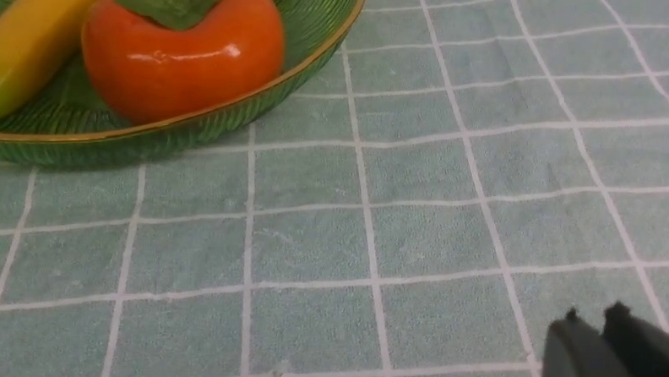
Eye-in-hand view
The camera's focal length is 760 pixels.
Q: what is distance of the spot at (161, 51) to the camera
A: Looks like 31.1 cm.
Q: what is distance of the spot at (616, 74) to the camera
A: Looks like 37.8 cm.
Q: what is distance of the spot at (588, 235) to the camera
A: Looks like 30.0 cm.
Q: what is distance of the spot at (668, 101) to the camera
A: Looks like 36.1 cm.
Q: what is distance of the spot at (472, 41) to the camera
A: Looks like 40.7 cm.
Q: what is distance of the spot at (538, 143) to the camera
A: Looks like 34.3 cm.
